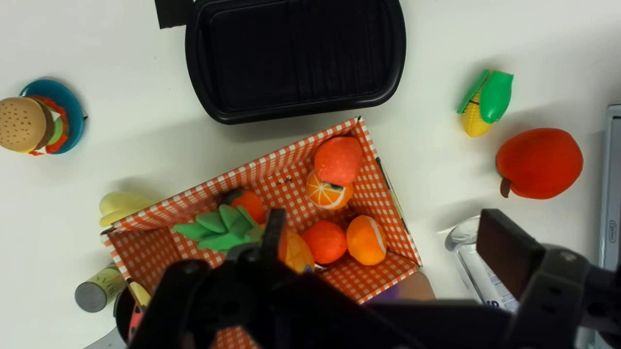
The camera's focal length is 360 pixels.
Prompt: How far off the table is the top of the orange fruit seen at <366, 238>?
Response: 0.087 meters

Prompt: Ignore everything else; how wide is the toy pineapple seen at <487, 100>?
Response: 0.046 meters

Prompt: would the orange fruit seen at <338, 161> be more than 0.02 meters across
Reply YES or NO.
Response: YES

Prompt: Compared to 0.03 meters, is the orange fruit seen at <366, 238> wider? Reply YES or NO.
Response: YES

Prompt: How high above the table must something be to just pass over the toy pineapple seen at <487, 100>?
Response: 0.041 meters

